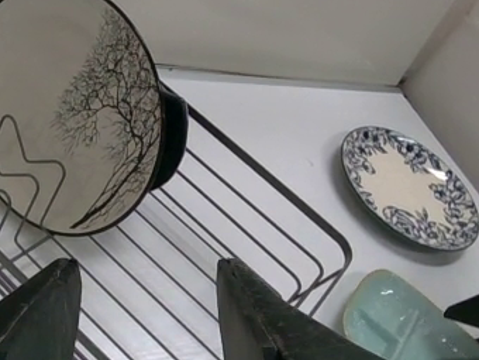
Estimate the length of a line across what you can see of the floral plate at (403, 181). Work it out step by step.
True span ≈ 21.7 cm
Edges: (352, 130), (468, 246)
Span in pixels = √((468 - 352)² + (246 - 130)²) = 164 px
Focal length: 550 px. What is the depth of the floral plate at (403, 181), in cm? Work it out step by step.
Depth = focal length · true span / span in pixels = 550 · 21.7 / 164 = 72.8 cm
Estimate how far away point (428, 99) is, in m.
0.969
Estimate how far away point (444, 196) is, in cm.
78.3
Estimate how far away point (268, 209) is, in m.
0.644
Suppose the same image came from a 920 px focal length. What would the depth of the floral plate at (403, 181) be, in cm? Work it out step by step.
Depth = focal length · true span / span in pixels = 920 · 21.7 / 164 = 121.7 cm
